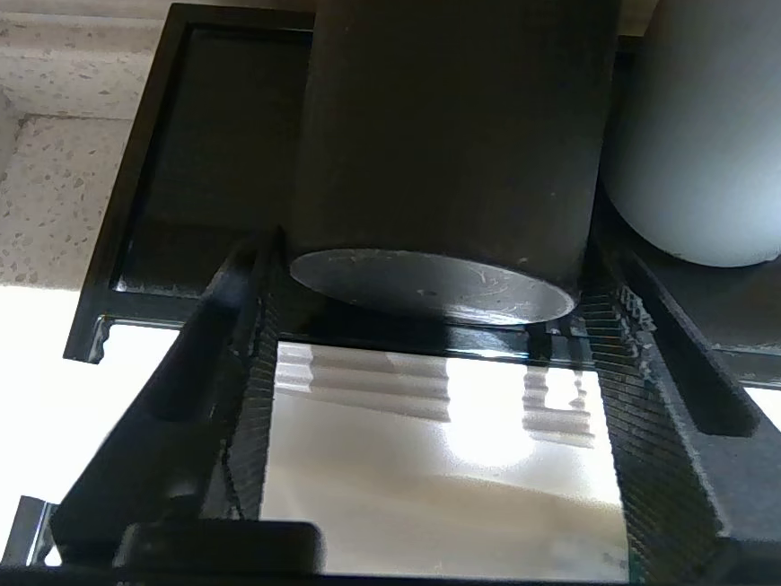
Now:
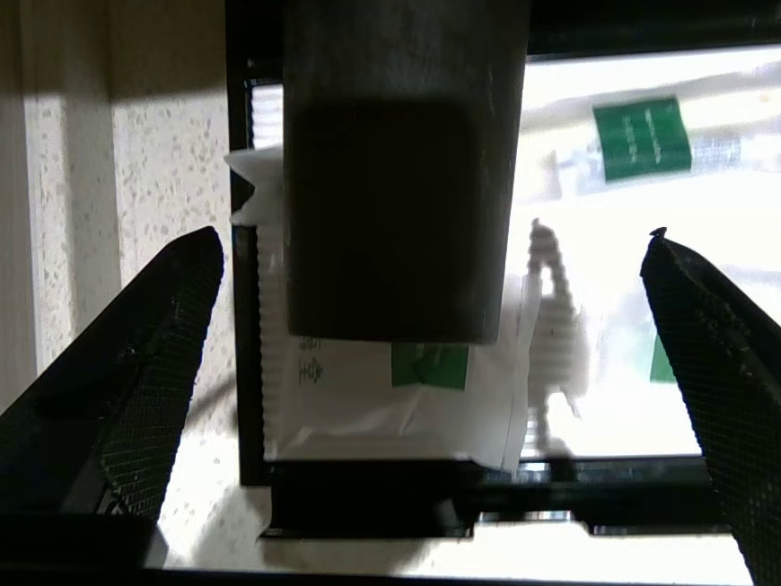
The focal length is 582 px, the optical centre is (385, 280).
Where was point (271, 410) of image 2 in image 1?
out of view
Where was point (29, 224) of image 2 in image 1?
out of view
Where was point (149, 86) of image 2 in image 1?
[22, 272]
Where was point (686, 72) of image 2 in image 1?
hidden
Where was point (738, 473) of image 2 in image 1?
on the gripper
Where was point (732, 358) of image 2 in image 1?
on the gripper
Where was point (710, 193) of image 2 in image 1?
out of view
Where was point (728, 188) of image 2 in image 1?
out of view
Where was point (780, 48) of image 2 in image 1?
out of view
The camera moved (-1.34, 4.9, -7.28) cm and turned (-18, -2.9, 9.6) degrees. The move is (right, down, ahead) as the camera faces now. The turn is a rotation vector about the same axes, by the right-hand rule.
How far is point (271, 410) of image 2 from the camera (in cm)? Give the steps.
Same point in image 1: out of view, so can't triangulate
Depth by eye ≈ 21.8 cm
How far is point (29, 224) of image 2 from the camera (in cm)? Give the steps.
Same point in image 1: out of view, so can't triangulate
Depth by eye ≈ 25.3 cm
